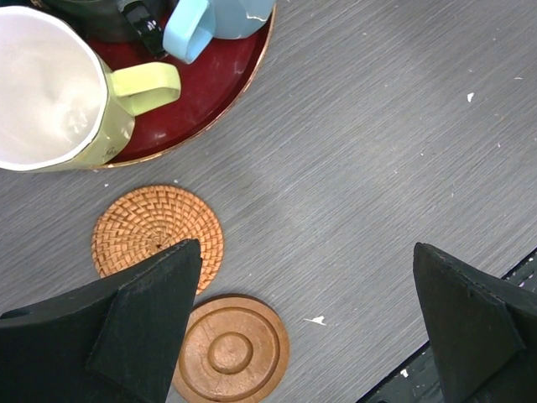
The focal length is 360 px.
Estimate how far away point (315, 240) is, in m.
0.353
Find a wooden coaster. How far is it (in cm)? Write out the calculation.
Pixel: (157, 216)
Endpoints: (95, 224), (222, 246)
Size in the image = √((222 - 95)² + (246 - 224)²) = 129 px
Actual size ≈ 10.6 cm
Distance from the camera = focal length × actual size / size in the image = 360 × 10.6 / 129 = 29.6 cm
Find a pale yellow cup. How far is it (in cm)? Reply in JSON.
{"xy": [49, 109], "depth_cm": 26.9}
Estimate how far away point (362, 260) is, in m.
0.367
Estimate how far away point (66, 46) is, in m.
0.216
